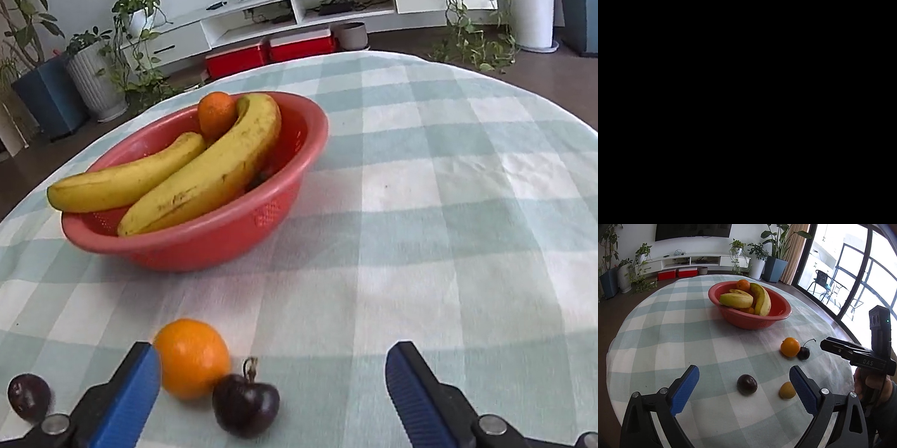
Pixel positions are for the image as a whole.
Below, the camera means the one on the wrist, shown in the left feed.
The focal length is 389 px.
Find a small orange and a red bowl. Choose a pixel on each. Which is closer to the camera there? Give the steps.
Small orange: pixel (217, 112), depth ≈ 28.8 cm
Red bowl: pixel (208, 254), depth ≈ 22.4 cm
Comparison: 22.4 < 28.8
Closer to the camera: red bowl
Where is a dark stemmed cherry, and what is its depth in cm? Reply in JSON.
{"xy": [245, 406], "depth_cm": 15.3}
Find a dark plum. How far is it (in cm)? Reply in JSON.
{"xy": [28, 395], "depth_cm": 18.5}
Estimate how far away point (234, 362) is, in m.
0.19
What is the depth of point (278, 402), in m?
0.16
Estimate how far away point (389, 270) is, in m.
0.21
